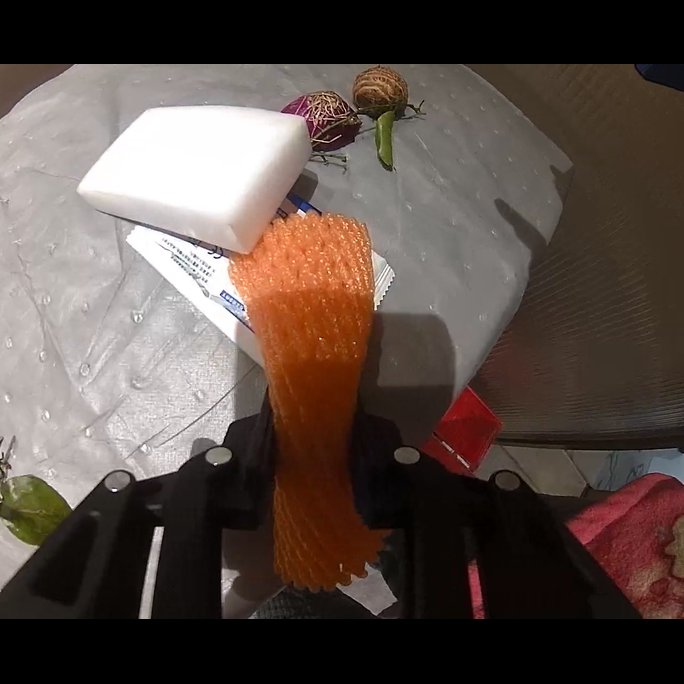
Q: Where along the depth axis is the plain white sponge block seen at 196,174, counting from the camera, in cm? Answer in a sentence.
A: The plain white sponge block seen at 196,174 sits 10.2cm from the camera.
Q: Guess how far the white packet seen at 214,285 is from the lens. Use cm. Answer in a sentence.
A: Looking through the camera, the white packet seen at 214,285 is about 13.0cm away.
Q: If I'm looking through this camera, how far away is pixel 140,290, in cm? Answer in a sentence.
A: Relative to the camera, pixel 140,290 sits at a depth of 12.2cm.
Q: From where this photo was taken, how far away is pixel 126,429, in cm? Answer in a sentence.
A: Relative to the camera, pixel 126,429 sits at a depth of 11.1cm.
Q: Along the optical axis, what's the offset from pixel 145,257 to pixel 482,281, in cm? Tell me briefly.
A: Along the viewing axis, pixel 482,281 lies beyond pixel 145,257 by 4.0cm.
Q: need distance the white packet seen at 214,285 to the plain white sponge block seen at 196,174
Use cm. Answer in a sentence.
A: The estimated distance from the plain white sponge block seen at 196,174 to the white packet seen at 214,285 is 4.7cm.
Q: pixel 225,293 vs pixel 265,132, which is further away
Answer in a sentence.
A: Of pixel 225,293 and pixel 265,132, the one sitting further away is pixel 225,293.
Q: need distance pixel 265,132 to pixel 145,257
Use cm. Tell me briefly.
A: Going straight from pixel 265,132 to pixel 145,257 covers 7.6cm.
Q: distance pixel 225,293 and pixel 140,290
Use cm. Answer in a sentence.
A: In the real scene, pixel 225,293 and pixel 140,290 are separated by 3.9cm, point to point.
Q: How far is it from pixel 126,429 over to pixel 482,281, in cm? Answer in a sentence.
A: In the real scene, pixel 126,429 and pixel 482,281 are separated by 18.5cm, point to point.
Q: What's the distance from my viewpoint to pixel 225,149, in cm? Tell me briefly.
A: The photo places pixel 225,149 at a depth of 10.5cm.
